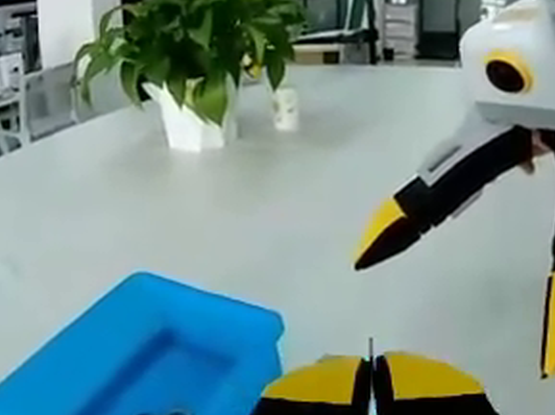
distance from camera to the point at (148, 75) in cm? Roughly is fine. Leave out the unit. 56
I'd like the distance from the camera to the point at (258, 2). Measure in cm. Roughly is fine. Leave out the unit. 58
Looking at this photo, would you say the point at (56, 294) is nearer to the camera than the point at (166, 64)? yes
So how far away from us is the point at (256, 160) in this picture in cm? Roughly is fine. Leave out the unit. 63
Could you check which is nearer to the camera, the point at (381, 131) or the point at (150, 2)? point at (150, 2)
